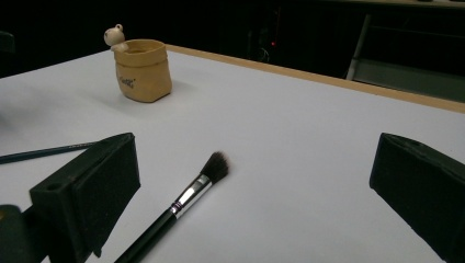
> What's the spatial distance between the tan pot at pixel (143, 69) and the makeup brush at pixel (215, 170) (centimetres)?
19.9 cm
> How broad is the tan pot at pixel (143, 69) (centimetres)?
7.8 cm
